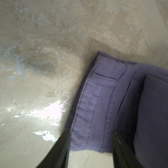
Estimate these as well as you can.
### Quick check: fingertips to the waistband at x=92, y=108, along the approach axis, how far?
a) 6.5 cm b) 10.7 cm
a)

